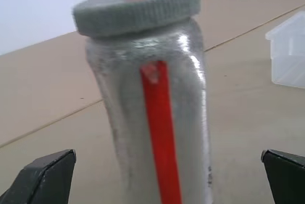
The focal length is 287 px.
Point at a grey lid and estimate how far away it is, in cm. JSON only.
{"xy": [136, 10], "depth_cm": 9.8}
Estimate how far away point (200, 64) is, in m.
0.12
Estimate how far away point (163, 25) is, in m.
0.10
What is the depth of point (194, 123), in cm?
12.7
